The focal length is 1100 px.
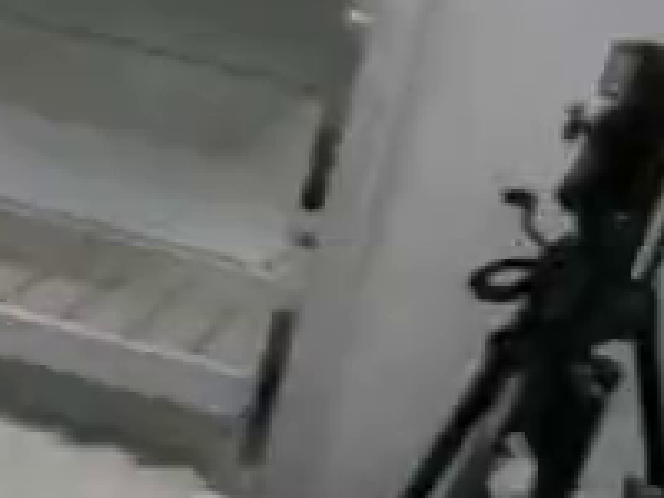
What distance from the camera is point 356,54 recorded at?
73.8 centimetres

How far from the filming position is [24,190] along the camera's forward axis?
126.8cm

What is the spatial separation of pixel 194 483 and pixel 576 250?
0.56 m

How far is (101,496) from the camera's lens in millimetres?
465

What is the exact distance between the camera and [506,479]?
37.05 inches

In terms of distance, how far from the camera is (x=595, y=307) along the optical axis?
0.87 metres

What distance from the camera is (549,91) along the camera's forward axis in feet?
4.45

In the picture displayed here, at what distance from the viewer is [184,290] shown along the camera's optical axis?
112.1 centimetres

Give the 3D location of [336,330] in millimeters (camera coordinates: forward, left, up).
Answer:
(1297, -4, -98)

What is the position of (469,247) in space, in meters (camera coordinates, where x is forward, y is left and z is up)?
(1.352, -0.164, -0.002)

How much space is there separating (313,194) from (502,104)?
0.65 metres

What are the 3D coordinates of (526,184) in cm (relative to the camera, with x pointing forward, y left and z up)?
(136.5, -23.2, 7.4)

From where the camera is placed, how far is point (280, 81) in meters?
1.22

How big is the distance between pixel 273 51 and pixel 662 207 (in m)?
0.52

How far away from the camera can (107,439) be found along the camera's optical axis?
1.25m
